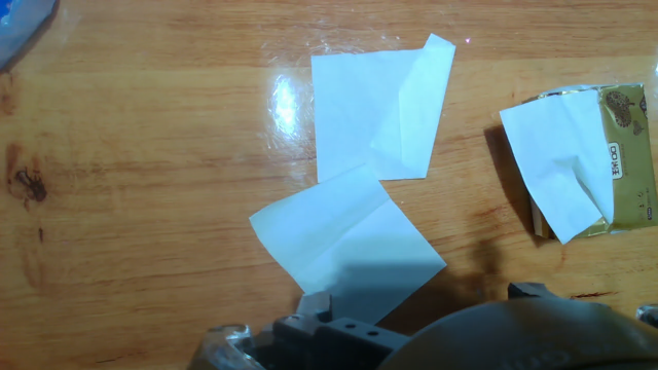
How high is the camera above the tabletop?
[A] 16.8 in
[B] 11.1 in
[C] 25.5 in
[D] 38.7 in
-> [A]
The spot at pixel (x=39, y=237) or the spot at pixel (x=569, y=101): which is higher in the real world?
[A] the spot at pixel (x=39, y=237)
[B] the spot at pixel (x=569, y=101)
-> [B]
